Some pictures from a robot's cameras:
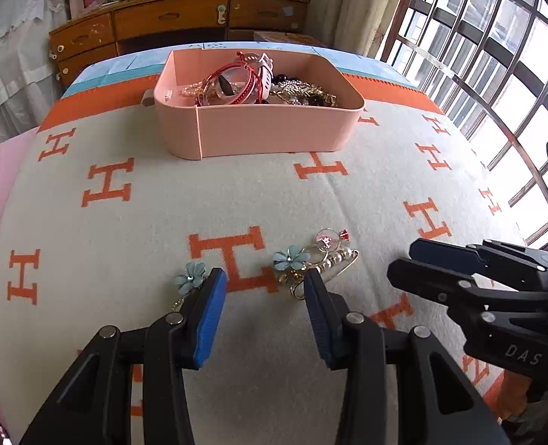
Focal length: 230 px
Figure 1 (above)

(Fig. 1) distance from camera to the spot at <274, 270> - 13.7cm
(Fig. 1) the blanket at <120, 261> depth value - 12.2cm
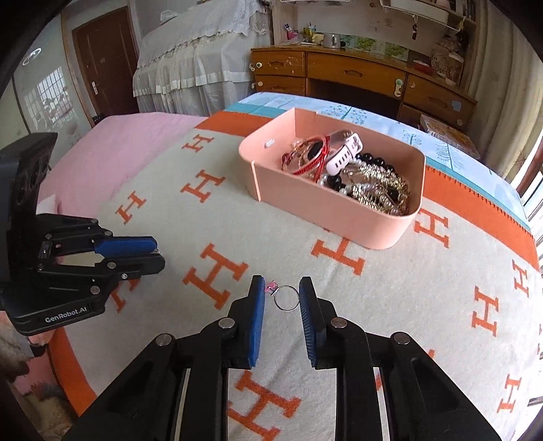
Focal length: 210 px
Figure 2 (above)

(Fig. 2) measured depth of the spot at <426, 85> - 55.3cm
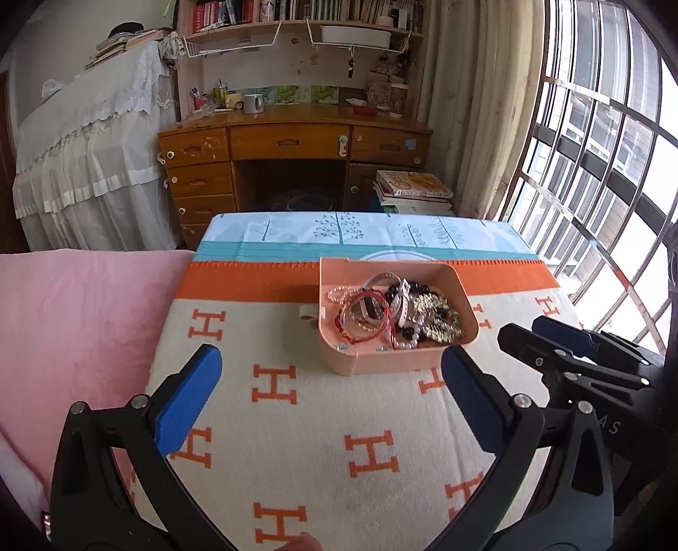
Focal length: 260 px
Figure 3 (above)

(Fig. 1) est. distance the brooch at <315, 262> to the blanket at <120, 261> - 12.4cm
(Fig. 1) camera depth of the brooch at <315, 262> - 14.4cm
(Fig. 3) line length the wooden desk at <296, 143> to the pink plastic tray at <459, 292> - 89.4cm
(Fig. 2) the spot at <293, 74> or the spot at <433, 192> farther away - the spot at <293, 74>
